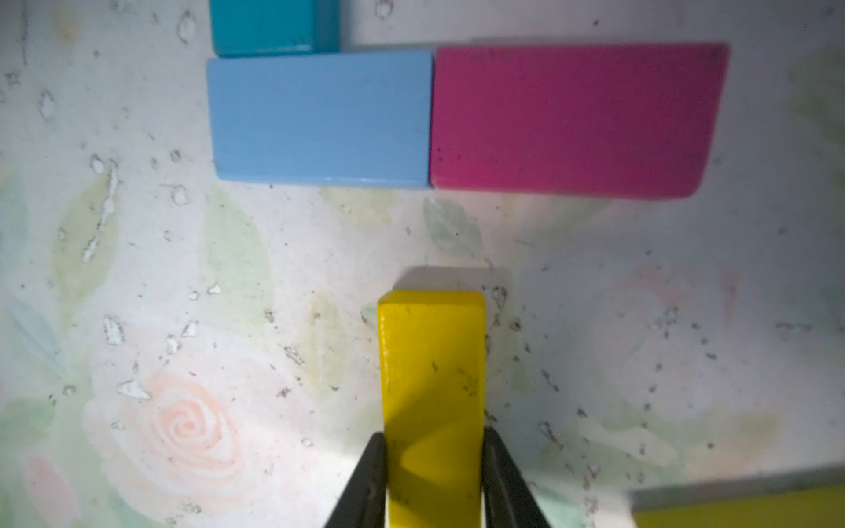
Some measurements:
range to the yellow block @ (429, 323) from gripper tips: 1.6 in
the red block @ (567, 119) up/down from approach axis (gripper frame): 3.4 in up
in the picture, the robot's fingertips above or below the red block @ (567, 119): below
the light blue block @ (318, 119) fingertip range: 3.7 in
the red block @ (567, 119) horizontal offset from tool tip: 1.1 in to the right
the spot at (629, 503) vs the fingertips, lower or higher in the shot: lower
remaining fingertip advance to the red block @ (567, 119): 0.4 in
